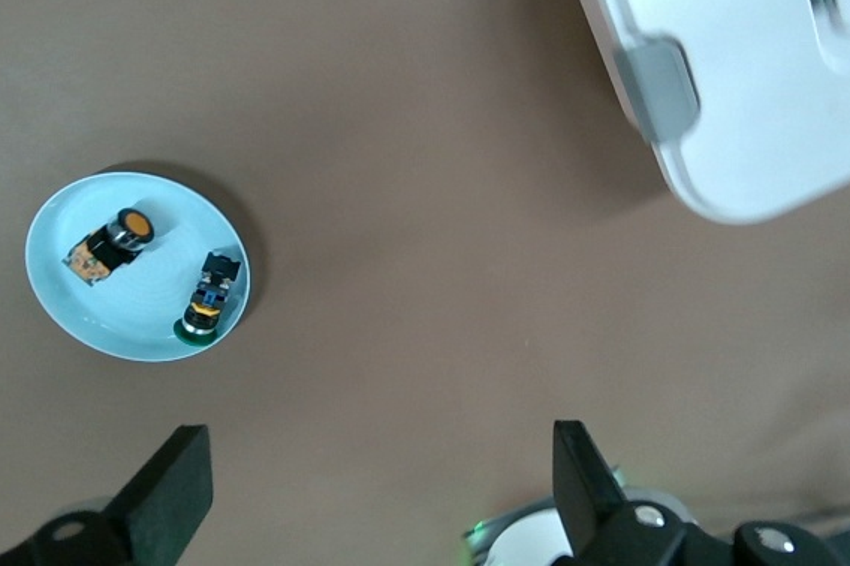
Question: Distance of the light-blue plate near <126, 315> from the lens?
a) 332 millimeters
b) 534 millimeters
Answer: b

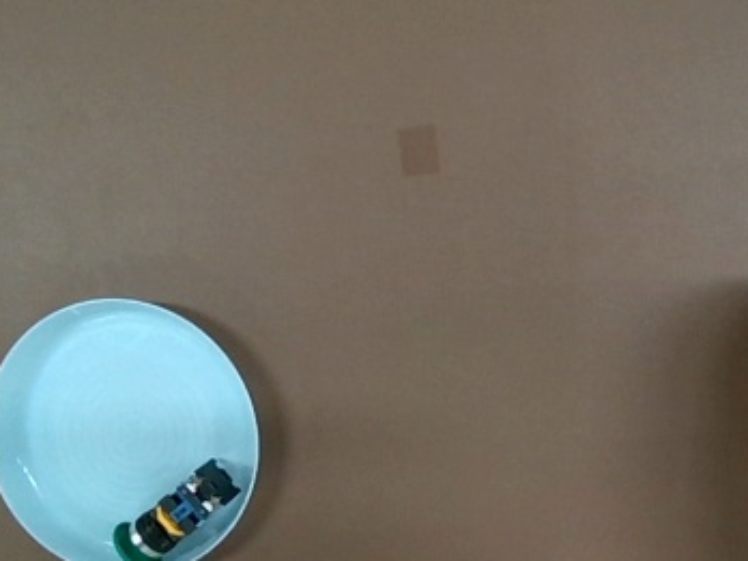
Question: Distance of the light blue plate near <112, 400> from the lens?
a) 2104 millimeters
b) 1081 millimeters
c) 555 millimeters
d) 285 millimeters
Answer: c

